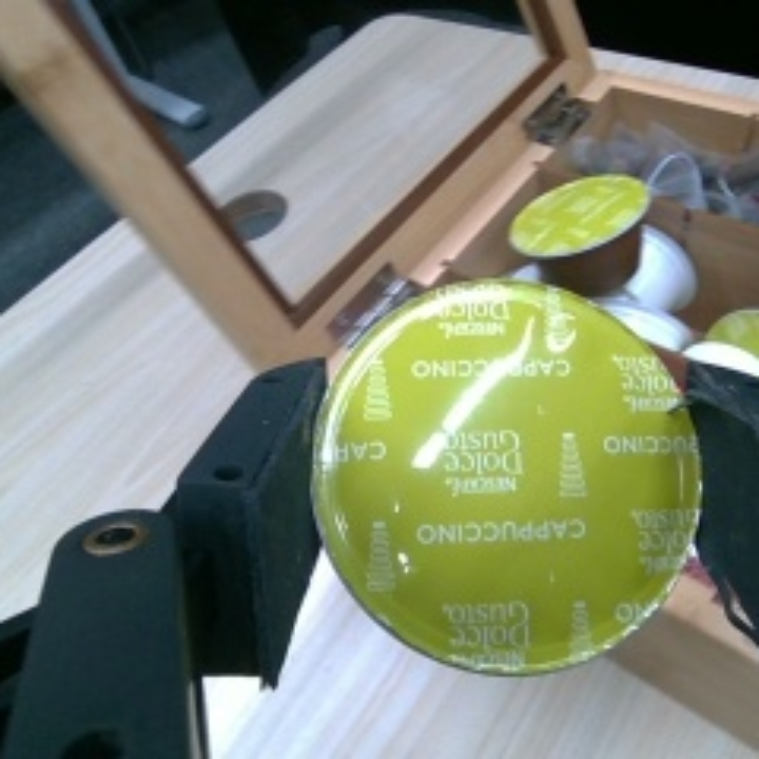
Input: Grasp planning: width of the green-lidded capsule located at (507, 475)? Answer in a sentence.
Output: Side to side, the width of the green-lidded capsule located at (507, 475) is about 48 mm.
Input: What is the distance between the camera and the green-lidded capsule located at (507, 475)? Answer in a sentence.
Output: The distance from the camera to the green-lidded capsule located at (507, 475) is 82 mm.
